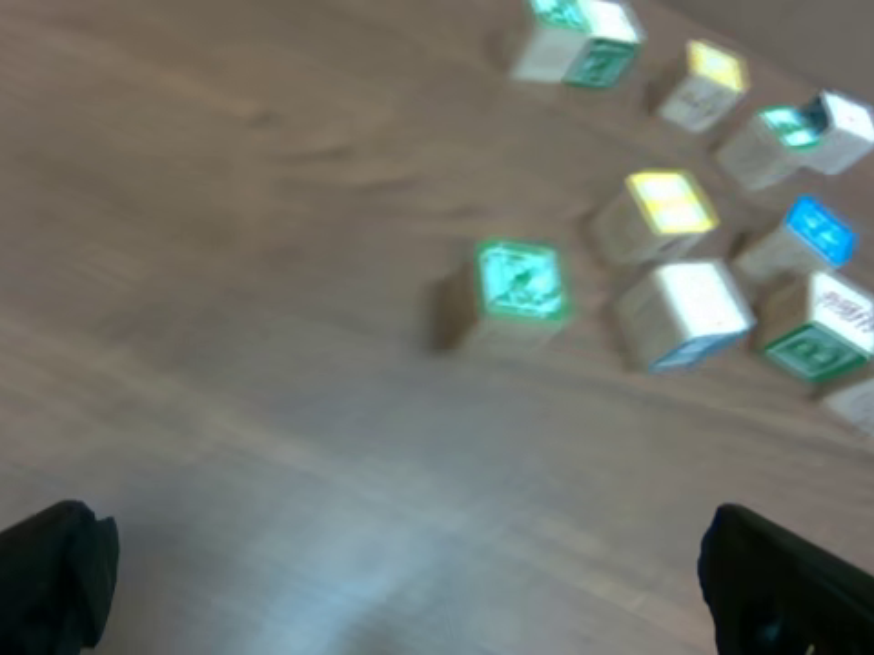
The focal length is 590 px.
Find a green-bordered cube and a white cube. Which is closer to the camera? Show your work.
Green-bordered cube: at (820, 315), depth ≈ 23.0 cm
White cube: at (700, 90), depth ≈ 29.8 cm
Depths: 23.0 < 29.8
Closer: green-bordered cube
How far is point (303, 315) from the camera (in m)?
0.199
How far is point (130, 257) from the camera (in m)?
0.190
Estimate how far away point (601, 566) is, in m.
0.187
